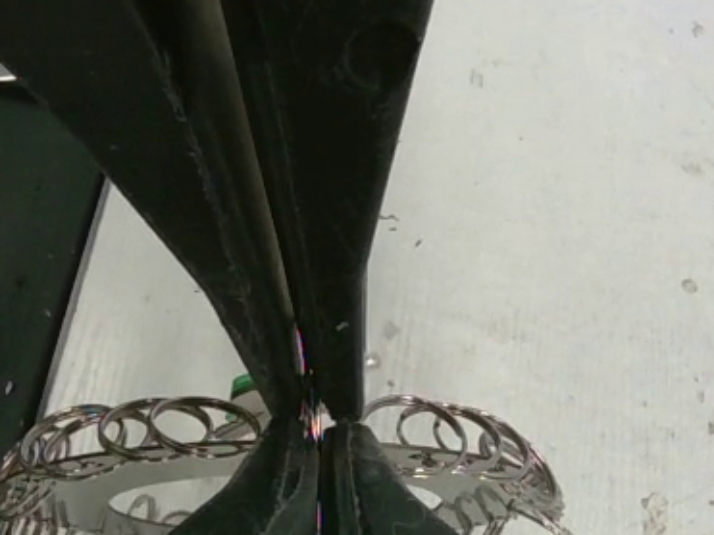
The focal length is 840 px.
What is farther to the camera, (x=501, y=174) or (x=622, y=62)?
(x=622, y=62)

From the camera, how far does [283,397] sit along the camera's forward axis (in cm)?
13.6

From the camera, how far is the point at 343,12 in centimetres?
8.7

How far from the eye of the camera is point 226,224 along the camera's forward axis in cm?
11.1

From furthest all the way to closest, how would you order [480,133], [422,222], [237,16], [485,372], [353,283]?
[480,133]
[422,222]
[485,372]
[353,283]
[237,16]

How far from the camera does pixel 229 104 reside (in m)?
0.106

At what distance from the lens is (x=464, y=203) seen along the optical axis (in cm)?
34.9

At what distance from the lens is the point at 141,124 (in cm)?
9.7

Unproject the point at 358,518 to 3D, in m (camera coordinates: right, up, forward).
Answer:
(0.000, -0.029, 0.095)

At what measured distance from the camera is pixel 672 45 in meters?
0.408

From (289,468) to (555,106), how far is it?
0.296m

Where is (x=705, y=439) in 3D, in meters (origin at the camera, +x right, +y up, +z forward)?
(0.137, -0.068, 0.326)

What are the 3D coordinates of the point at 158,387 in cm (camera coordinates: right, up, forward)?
(-7.1, -4.3, 29.3)

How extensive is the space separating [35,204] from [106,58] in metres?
0.241

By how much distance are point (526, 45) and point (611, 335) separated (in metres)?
0.140

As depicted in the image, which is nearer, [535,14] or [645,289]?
[645,289]

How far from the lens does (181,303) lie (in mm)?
308

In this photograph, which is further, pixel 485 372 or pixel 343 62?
pixel 485 372

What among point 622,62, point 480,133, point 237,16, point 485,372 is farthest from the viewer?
point 622,62

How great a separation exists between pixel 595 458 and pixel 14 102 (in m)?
0.262

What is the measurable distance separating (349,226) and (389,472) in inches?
1.33

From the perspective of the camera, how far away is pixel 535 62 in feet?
1.268
